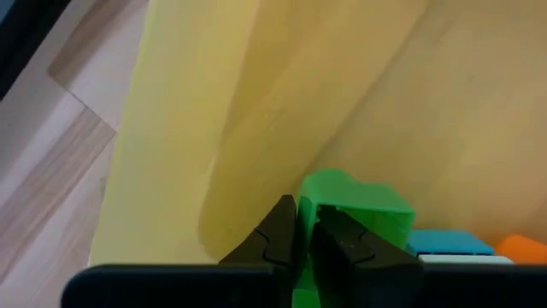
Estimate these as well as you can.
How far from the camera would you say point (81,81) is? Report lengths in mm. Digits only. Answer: 134
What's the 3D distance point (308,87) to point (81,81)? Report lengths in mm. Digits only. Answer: 111
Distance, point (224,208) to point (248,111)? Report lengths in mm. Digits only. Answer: 49
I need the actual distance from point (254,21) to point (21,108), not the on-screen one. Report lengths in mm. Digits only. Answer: 123
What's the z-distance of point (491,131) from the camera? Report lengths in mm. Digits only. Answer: 128
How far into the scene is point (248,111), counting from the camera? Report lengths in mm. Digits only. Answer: 132
